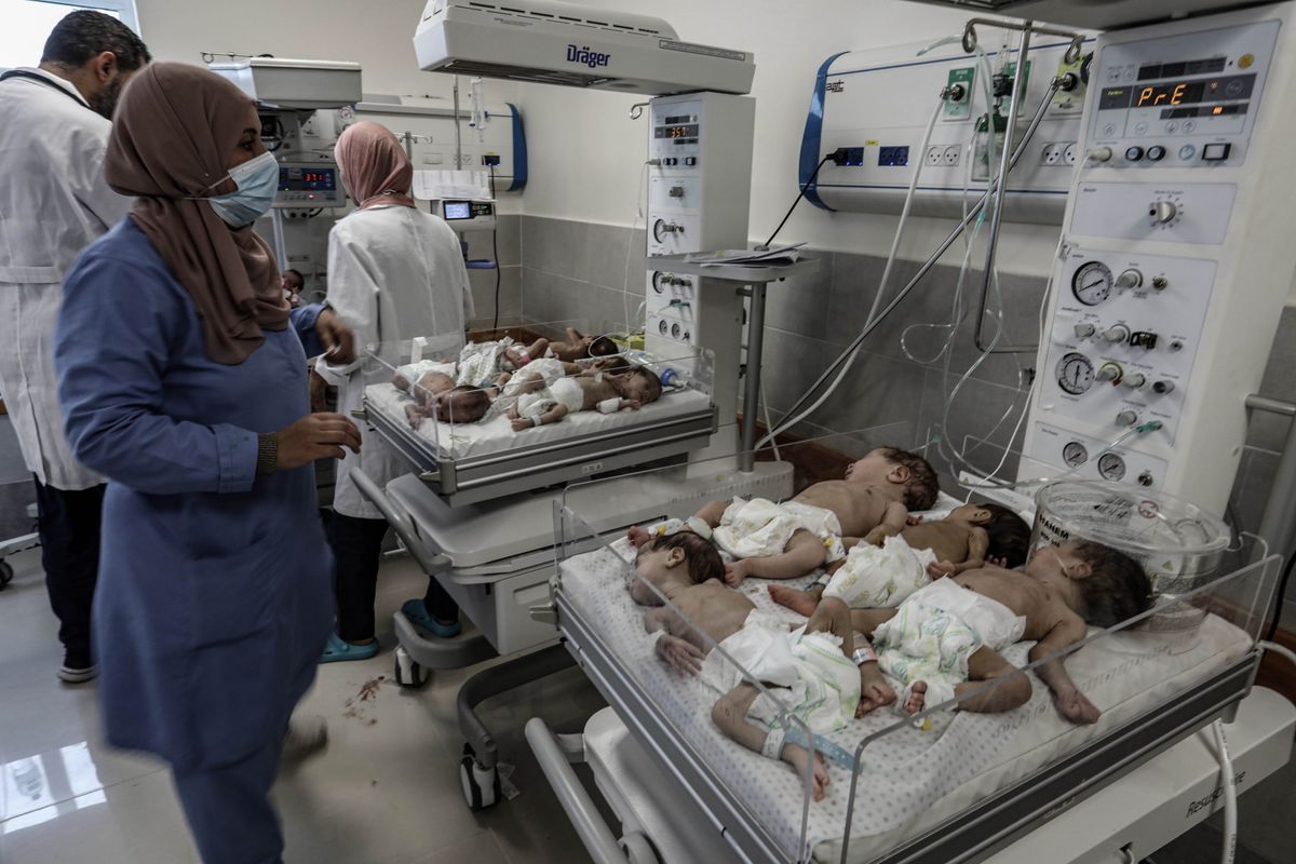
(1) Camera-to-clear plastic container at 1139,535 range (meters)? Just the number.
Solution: 1.61
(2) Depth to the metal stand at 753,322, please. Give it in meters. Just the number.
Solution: 2.29
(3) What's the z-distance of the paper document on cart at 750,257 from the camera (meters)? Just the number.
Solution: 2.22
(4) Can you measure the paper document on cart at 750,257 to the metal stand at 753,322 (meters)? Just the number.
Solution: 0.17
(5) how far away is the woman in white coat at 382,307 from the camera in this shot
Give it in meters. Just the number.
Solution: 2.56
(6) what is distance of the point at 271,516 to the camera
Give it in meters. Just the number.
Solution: 1.63
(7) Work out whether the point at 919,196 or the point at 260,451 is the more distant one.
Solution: point at 919,196
